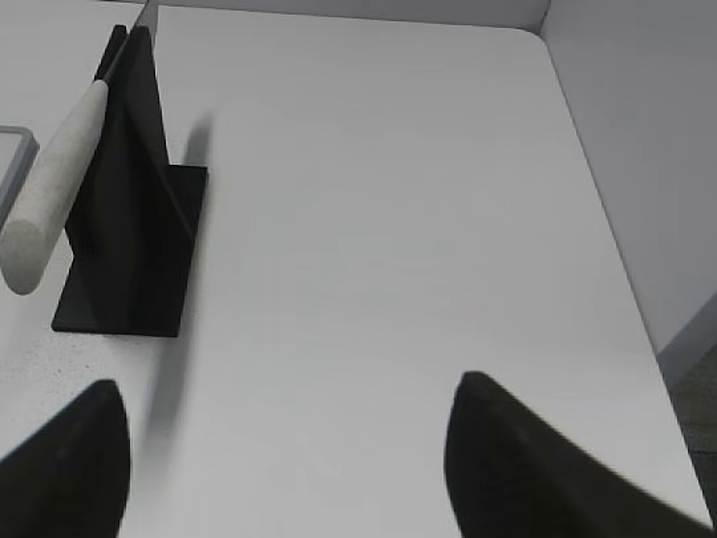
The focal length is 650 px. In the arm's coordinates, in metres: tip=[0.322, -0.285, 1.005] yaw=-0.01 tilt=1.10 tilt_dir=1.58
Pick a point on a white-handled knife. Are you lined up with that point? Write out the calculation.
White-handled knife: pixel (51, 179)
Going straight down, the gripper lands: below the picture
Gap right in the picture ≈ -0.104 m
Gap up in the picture ≈ 0.161 m
Picture right, in the arm's axes = (cos(yaw), sin(yaw)) = (cos(-0.01), sin(-0.01)) = (1.000, -0.010)
Picture up, in the arm's axes = (-sin(yaw), cos(yaw)) = (0.010, 1.000)
Move = gap right * picture right + gap up * picture up = -0.104 * (1.000, -0.010) + 0.161 * (0.010, 1.000) = (-0.102, 0.162) m
Target = tip + move = (0.322, -0.285) + (-0.102, 0.162) = (0.220, -0.123) m
Distance to move = sqrt((-0.102)^2 + 0.162^2) = 0.191 m
Lined up (within 0.02 m)? 0.191 >= 0.02, so no
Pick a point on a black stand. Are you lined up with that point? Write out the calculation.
Black stand: pixel (136, 199)
Going straight down, the gripper lands: below the picture
Gap right in the picture ≈ -0.095 m
Gap up in the picture ≈ 0.239 m
Picture right, in the arm's axes = (cos(yaw), sin(yaw)) = (cos(-0.01), sin(-0.01)) = (1.000, -0.010)
Picture up, in the arm's axes = (-sin(yaw), cos(yaw)) = (0.010, 1.000)
Move = gap right * picture right + gap up * picture up = -0.095 * (1.000, -0.010) + 0.239 * (0.010, 1.000) = (-0.093, 0.240) m
Target = tip + move = (0.322, -0.285) + (-0.093, 0.240) = (0.229, -0.045) m
Distance to move = sqrt((-0.093)^2 + 0.240^2) = 0.257 m
Lined up (within 0.02 m)? 0.257 >= 0.02, so no
